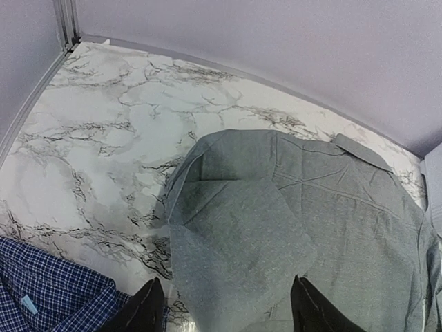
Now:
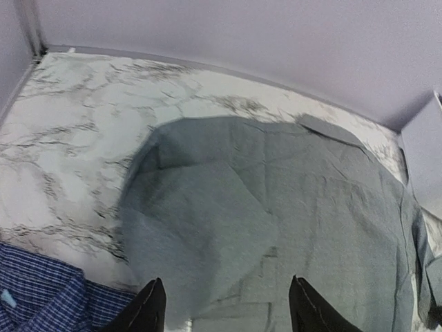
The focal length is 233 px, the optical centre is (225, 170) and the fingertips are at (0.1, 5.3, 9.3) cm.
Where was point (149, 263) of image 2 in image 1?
[196, 282]
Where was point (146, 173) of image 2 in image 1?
[187, 183]
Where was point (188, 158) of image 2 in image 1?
[230, 171]
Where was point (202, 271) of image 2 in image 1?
[248, 292]
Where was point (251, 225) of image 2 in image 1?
[293, 247]
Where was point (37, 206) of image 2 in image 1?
[64, 206]
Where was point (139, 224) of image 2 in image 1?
[187, 241]
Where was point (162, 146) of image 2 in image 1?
[206, 156]
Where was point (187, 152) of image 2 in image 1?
[230, 165]
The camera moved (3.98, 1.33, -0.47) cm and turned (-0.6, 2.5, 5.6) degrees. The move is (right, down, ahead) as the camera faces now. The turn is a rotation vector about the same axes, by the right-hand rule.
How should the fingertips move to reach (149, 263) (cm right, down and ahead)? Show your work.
In image 1: (196, 282)
Lens distortion: too large to triangulate
Estimated depth ≈ 17.3 cm
Right of the camera ≈ -6.2 cm
Down from the camera ≈ 7.5 cm
From the fingertips = (right, down, depth) − fingertips = (-6.2, 7.5, 17.3) − (0.1, 5.3, 9.3) = (-6.3, 2.2, 8.0) cm
Between the fingers? no
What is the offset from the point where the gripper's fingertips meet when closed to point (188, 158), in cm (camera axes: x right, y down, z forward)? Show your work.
In image 1: (230, 171)
Lens distortion: small
Corrected for the turn = (230, 171) rotated by (0.6, -2.5, -5.6) degrees = (220, 169)
Disparity in x = 220 − 188 = 32 px
Pixels from centre = 220 − 225 = -5 px
Depth = (focal length × move right − pixels from centre × move ahead) / disparity = (233 × 3.98 − (-5) × (-0.47)) / 32 = (927.34 − 2.35) / 32 = 924.99 / 32 = 28.9 cm
Right of the camera = (x − centre x) × depth / focal length = (188 − 225) × 28.9 / 233 = -4.6 cm
Down from the camera = (y − centre y) × depth / focal length = (158 − 170) × 28.9 / 233 = -1.5 cm
From the fingertips = (right, down, depth) − fingertips = (-4.6, -1.5, 28.9) − (0.1, 5.3, 9.3) = (-4.7, -6.8, 19.6) cm
Between the fingers? no
